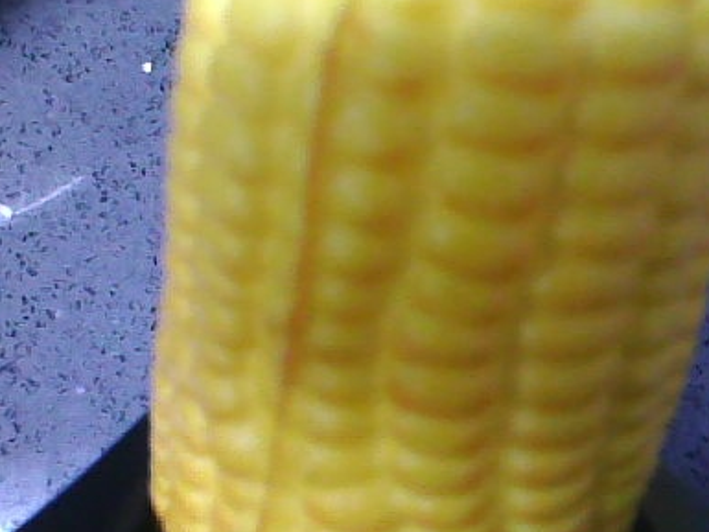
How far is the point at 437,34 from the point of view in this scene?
0.06m

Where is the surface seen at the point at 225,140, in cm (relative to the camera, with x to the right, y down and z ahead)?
(-1.0, -1.0, 6.9)

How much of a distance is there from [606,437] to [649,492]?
0.048 feet

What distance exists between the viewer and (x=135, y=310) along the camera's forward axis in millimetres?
242

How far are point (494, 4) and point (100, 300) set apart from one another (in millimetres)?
199

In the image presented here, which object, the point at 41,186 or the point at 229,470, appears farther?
the point at 41,186

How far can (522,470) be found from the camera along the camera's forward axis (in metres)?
0.08

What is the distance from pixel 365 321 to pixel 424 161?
0.01 meters

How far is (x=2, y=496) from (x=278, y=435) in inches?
7.22

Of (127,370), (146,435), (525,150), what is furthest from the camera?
(127,370)

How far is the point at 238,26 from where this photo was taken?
2.57 inches

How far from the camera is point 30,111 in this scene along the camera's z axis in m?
0.25

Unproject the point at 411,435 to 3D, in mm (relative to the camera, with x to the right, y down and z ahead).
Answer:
(5, 14, 74)

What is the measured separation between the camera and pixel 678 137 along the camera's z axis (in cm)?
6.7

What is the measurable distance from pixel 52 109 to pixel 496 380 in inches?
8.30

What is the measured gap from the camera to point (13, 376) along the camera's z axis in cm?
24.0

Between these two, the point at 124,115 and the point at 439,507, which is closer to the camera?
the point at 439,507

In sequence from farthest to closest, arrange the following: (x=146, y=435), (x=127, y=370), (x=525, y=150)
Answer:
(x=127, y=370) → (x=146, y=435) → (x=525, y=150)

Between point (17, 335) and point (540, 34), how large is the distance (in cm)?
21.0

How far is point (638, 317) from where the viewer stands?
0.07 m

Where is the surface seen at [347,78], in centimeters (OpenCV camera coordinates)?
(-0.1, -1.3, 6.3)

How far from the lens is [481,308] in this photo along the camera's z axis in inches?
2.75
